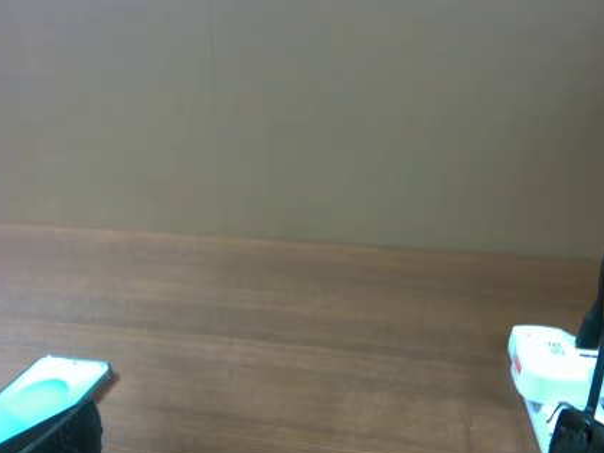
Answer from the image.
### How far forward of the tool tip is the phone, along the tool axis?
8.7 in

### How far to the left or right of where the gripper is pointing is the phone?
8.3 in to the left

